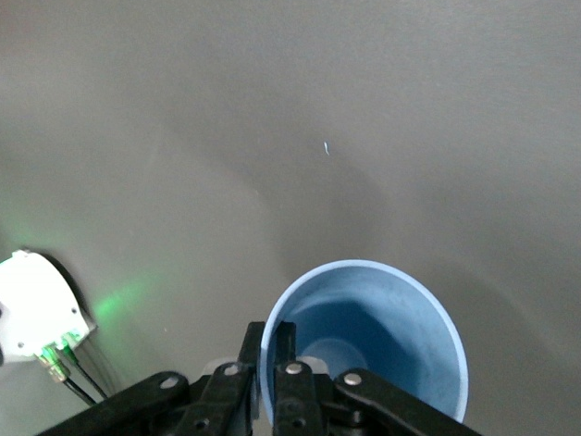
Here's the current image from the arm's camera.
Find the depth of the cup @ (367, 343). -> Roughly 0.208 metres.
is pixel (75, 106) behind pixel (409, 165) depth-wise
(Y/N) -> Y.
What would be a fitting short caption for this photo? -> Robot gripper at a light blue cup
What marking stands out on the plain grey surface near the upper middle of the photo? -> a tiny pale fleck
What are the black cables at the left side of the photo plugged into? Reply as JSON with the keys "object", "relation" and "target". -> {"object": "black cables", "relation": "plugged into", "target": "white device"}
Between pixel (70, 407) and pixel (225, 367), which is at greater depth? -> Pixel (70, 407).
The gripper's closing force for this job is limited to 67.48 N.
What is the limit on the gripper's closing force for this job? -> The closing force is limited to 67.48 N.
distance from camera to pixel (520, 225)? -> Roughly 0.202 metres.
